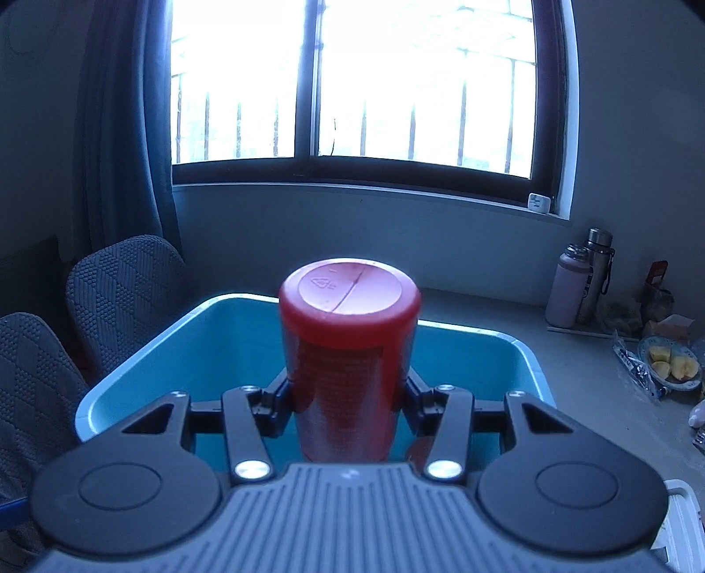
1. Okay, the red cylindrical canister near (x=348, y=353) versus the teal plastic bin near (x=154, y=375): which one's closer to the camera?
the red cylindrical canister
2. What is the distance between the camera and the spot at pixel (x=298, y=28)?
74.9 cm
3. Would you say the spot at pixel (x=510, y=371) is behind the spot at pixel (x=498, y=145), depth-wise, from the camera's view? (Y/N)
N
